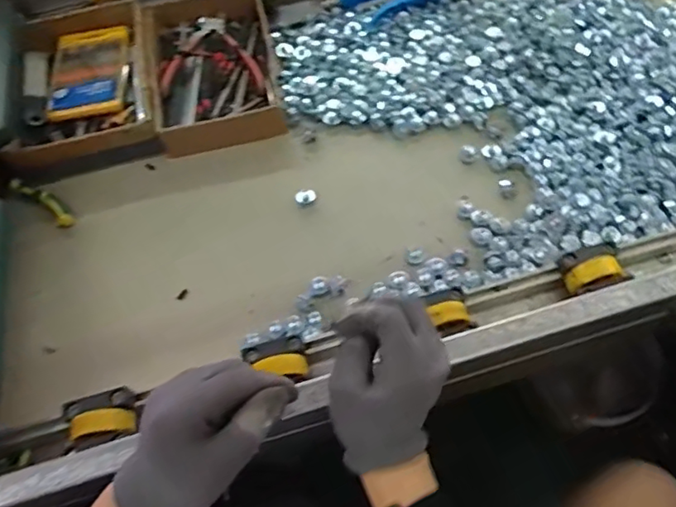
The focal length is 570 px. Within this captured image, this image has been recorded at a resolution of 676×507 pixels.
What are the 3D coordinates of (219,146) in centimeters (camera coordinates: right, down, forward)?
(-13.9, -12.7, 68.4)

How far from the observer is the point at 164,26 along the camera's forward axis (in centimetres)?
75.3

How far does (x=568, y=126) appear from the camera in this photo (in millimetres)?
612

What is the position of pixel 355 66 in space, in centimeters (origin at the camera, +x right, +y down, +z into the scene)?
(2.2, -23.1, 69.8)

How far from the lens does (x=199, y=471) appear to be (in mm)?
360

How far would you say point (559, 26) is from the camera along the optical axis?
67.6 cm

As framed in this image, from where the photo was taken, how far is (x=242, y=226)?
62.9cm

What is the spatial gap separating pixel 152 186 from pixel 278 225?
162mm

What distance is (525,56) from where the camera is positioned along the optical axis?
664mm

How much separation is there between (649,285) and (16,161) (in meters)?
0.651

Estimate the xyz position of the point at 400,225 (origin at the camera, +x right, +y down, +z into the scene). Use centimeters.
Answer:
(6.6, -3.0, 59.8)

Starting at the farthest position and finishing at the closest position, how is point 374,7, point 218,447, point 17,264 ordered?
point 374,7
point 17,264
point 218,447

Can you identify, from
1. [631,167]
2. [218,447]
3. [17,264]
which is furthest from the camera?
[17,264]

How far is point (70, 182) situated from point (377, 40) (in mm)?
409

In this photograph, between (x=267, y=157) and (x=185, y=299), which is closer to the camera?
(x=185, y=299)

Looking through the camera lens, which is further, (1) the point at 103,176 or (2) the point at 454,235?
(1) the point at 103,176

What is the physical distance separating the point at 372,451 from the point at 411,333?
0.088 m

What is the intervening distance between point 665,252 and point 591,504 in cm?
25.7

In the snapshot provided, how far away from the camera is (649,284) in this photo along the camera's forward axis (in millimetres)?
439

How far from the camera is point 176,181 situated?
0.665 metres

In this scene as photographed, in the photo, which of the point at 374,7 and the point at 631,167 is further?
the point at 374,7

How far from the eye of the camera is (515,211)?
573 millimetres

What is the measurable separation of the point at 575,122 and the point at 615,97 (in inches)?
2.18
